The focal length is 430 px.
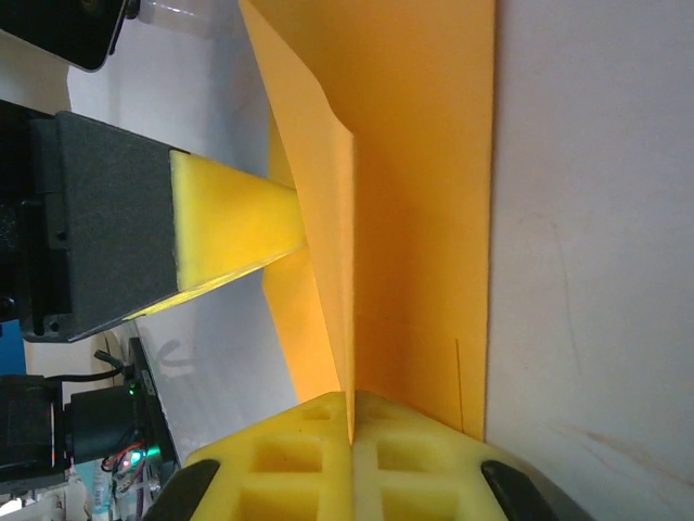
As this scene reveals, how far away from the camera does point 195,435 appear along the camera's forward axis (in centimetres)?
26.9

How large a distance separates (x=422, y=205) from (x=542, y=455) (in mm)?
49

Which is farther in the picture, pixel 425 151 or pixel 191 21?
pixel 191 21

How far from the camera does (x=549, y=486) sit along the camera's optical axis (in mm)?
66

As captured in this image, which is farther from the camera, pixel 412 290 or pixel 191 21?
pixel 191 21

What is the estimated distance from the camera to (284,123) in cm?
13.0

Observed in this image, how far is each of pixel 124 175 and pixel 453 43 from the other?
0.08 m

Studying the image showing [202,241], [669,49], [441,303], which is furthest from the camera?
[202,241]

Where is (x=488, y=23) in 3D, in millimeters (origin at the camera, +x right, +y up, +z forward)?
(24, 40, 72)

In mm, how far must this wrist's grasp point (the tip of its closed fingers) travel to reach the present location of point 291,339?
48

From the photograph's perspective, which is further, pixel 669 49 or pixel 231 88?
pixel 231 88

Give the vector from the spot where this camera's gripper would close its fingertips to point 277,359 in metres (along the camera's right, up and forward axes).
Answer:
(-0.026, -0.002, 0.061)

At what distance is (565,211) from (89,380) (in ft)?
1.58

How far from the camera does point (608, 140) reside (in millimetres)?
57

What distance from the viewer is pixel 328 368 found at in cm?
11.8

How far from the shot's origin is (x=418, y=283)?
8.9cm

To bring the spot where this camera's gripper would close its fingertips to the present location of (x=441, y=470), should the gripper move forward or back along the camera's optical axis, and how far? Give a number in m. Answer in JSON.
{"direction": "back", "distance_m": 0.025}

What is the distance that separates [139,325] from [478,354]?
0.47 meters

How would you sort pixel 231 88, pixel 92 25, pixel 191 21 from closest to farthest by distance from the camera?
pixel 92 25, pixel 231 88, pixel 191 21

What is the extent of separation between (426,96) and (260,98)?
0.300 feet

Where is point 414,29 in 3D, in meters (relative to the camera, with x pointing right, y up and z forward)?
(0.014, 0.047, 0.086)

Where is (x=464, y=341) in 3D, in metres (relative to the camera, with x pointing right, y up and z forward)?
(0.022, -0.015, 0.079)

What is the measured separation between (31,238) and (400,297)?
0.10 m

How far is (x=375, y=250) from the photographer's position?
0.328 feet

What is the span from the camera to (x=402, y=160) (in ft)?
0.30

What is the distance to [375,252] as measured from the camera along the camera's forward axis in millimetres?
100

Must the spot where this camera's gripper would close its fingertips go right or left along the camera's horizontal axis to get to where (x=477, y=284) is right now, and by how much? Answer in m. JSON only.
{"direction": "right", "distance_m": 0.022}
